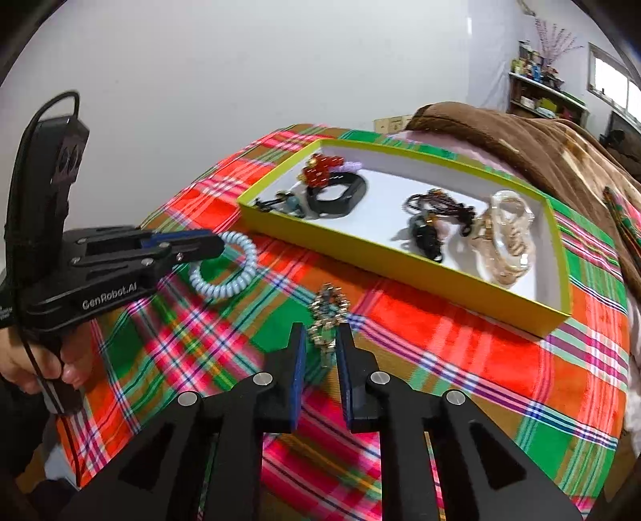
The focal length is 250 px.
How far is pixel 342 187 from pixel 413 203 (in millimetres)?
76

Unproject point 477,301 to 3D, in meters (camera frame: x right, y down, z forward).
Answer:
(0.102, 0.021, 0.134)

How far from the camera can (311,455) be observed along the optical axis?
0.104 metres

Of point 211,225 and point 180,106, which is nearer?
point 211,225

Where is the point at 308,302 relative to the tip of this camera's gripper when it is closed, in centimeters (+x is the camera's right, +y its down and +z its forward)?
(-0.8, -1.3, 3.9)

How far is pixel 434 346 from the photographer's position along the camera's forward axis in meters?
0.134

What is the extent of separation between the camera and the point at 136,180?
662mm

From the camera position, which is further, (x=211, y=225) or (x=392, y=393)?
(x=211, y=225)

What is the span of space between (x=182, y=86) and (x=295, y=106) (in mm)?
437

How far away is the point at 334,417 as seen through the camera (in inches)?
4.59

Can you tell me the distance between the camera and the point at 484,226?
0.158 meters

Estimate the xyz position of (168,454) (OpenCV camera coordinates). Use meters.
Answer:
(-0.038, 0.047, 0.040)

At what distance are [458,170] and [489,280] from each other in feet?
0.425

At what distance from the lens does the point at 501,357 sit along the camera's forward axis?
0.118 metres

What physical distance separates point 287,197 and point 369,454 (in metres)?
0.219

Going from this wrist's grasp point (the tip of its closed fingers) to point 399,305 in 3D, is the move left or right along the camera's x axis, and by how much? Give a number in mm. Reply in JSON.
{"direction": "right", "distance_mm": 52}

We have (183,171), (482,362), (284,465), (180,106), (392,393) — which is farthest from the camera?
(183,171)

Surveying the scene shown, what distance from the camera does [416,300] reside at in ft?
0.512

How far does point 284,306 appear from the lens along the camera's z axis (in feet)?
0.556

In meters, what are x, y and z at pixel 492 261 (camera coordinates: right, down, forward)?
(0.122, -0.006, 0.141)

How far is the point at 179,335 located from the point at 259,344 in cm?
6.8

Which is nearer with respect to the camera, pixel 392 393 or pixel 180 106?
pixel 392 393

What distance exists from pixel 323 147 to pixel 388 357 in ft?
0.840

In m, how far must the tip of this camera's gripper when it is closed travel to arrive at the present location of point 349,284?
0.055

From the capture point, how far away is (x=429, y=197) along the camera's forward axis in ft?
0.681

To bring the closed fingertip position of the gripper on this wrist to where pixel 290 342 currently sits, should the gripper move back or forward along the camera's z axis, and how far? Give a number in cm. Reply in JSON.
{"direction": "back", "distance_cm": 2.8}

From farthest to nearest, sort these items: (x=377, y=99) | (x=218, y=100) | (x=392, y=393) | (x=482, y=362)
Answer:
(x=377, y=99) → (x=218, y=100) → (x=482, y=362) → (x=392, y=393)
